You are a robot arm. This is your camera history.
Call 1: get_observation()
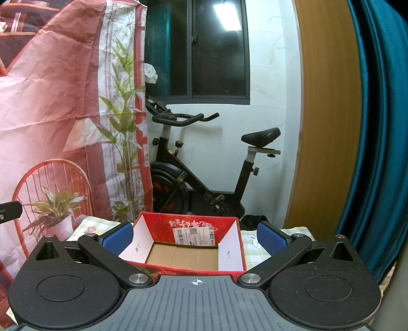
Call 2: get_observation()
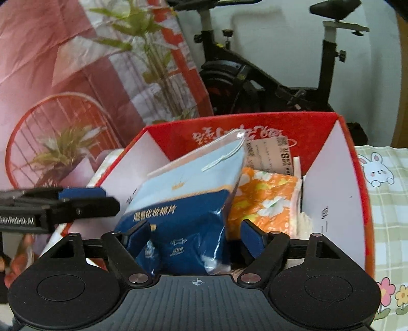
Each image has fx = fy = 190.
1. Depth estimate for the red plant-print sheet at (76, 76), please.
It's roughly 46 cm from the lens.
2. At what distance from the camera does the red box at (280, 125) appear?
Depth: 22 cm.
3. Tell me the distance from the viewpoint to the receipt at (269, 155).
It's 25 cm away.
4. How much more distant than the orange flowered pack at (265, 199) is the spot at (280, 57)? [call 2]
The spot at (280, 57) is 64 cm farther back.
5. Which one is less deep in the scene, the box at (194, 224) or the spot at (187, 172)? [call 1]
The box at (194, 224), I think.
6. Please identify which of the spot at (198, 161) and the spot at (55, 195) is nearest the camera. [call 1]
Going with the spot at (55, 195).
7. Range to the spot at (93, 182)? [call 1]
The camera is 80 cm from the spot at (93, 182).
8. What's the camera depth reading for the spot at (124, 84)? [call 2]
It's about 60 cm away.
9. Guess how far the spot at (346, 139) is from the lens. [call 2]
I'd say 14 cm.
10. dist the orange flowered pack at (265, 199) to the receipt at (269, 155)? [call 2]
Somewhere around 8 cm.
